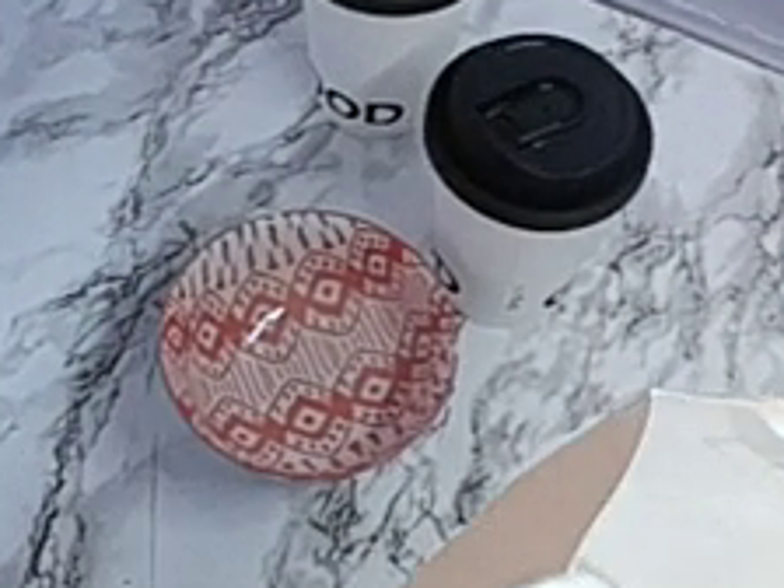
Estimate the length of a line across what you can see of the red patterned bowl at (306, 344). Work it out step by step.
Actual span ≈ 11.7 cm
Opposite edges: (159, 348), (456, 348)
Apparent span = 456 - 159 = 297 px
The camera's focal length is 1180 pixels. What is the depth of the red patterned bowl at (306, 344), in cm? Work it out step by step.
Distance = focal length · actual span / apparent span = 1180 · 11.7 / 297 = 46.5 cm
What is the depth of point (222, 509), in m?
0.475
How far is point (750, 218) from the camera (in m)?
0.561
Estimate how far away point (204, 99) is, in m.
0.594
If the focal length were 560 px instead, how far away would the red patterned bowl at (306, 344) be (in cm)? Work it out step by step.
Distance = focal length · actual span / apparent span = 560 · 11.7 / 297 = 22.1 cm
